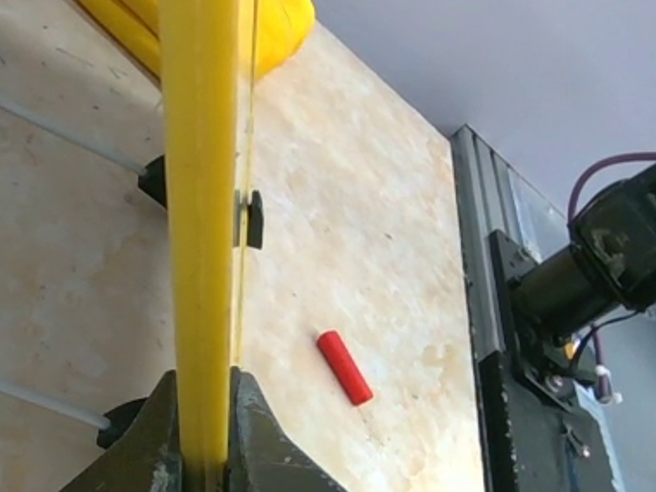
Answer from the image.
Prompt: Work out how far pixel column 292, row 225 is from the camera's viewpoint. Roughly is fine. Answer in a sentence.
Response: The camera sees pixel column 292, row 225 at a depth of 48 centimetres.

Prompt: what's the real distance pixel column 522, row 240 to pixel column 31, row 100
Roughly is fine. Answer in a sentence.
Response: The distance from pixel column 522, row 240 to pixel column 31, row 100 is 54 centimetres.

Prompt: How much further away from here is pixel column 366, row 239 than pixel column 151, row 38? Roughly is fine. Answer in a sentence.
Response: With pixel column 151, row 38 set to zero depth, pixel column 366, row 239 sits at 9 centimetres.

Prompt: Who's closer to the camera, pixel column 31, row 100 or pixel column 391, row 45? Answer in a sentence.
Response: Of pixel column 31, row 100 and pixel column 391, row 45, nearest the camera position is pixel column 31, row 100.

Prompt: How far off is pixel column 292, row 225 from pixel column 391, row 45? Roughly is fine. Answer in a sentence.
Response: The segment joining pixel column 391, row 45 and pixel column 292, row 225 has a length of 45 centimetres.

Prompt: In this photo, does pixel column 415, row 132 lie less than 40 centimetres from the point the shot was taken from? True or false?
Response: False.

